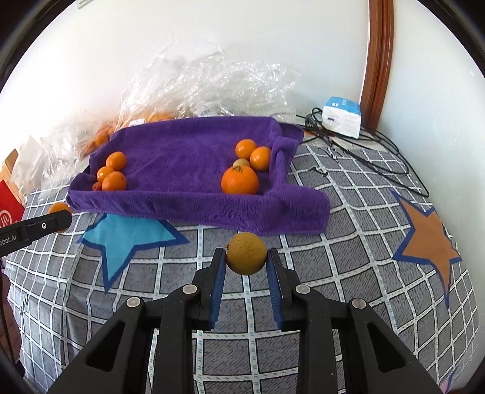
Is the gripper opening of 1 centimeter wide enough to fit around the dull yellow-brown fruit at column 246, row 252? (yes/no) no
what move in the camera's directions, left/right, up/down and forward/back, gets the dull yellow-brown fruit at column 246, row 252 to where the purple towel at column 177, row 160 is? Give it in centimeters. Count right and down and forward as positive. -10.7, -9.9, 16.5
